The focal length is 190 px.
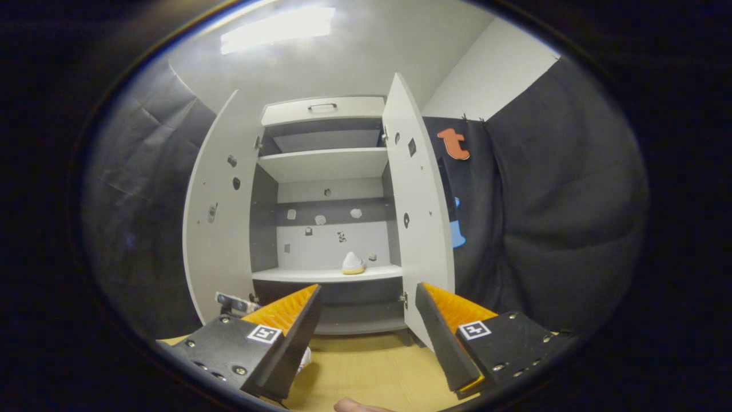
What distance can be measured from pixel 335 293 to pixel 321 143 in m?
0.759

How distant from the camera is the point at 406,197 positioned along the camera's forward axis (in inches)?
17.77

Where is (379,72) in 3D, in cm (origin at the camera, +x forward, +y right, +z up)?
(140.9, 12.8, 166.4)

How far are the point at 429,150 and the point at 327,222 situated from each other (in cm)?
60.5

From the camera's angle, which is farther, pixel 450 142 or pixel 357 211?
pixel 450 142

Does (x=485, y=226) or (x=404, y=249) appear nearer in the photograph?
(x=404, y=249)

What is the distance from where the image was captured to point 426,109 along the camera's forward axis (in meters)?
1.970

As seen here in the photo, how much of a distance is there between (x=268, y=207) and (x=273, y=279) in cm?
36.7

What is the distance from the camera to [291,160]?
627mm

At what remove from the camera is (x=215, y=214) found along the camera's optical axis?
1.050ft

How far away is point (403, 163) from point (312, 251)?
573 mm

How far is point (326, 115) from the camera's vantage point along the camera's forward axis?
0.616 metres

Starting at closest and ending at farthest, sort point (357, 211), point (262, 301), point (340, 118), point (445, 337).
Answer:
point (445, 337), point (262, 301), point (340, 118), point (357, 211)

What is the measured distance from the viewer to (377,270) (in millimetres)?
574

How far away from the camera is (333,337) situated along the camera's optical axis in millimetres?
494

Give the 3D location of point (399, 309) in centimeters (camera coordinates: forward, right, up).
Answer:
(59.5, 12.2, -42.9)

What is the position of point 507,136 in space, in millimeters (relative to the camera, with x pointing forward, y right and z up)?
(849, 933, 556)

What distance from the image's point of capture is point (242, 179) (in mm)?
454

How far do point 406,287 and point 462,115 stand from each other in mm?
1724

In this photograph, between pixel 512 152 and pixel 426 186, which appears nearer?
pixel 426 186

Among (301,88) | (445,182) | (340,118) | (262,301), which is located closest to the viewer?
(262,301)

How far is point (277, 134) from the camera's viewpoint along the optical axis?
0.656m

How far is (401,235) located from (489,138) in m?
1.168
